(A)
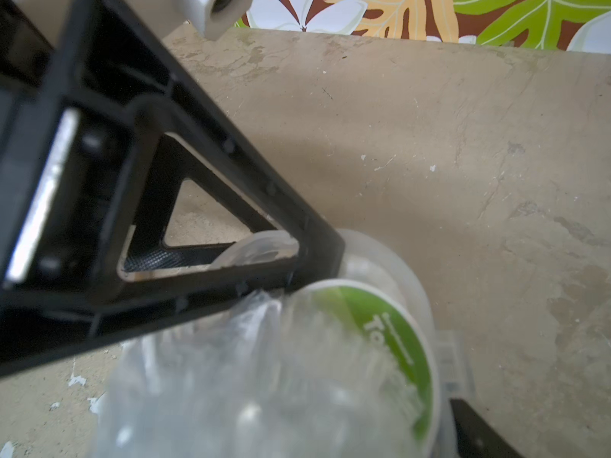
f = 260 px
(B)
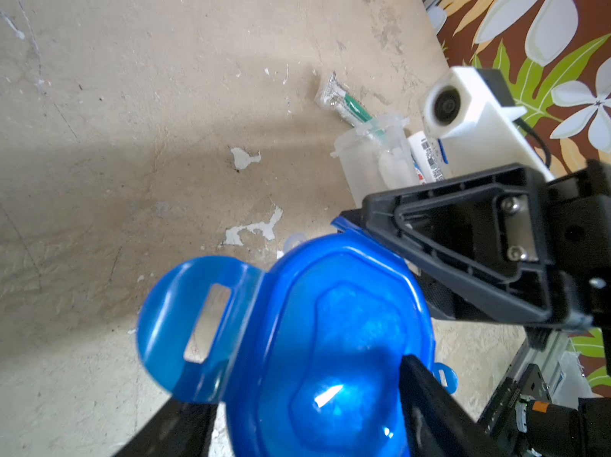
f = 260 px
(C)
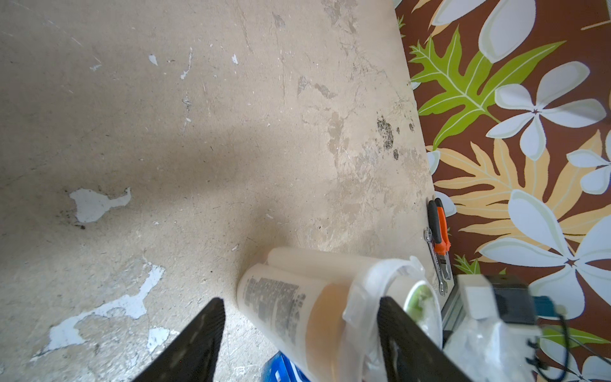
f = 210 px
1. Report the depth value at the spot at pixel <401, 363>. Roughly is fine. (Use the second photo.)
4 inches.
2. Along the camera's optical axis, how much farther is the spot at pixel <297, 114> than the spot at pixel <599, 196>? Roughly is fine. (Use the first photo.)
4 inches.
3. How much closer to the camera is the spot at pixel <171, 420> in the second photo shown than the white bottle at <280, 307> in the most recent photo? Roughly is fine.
3 inches.
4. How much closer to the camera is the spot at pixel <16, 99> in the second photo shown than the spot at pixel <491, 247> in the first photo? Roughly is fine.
2 inches.
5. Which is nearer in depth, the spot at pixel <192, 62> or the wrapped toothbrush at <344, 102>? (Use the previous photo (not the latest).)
The spot at pixel <192, 62>.
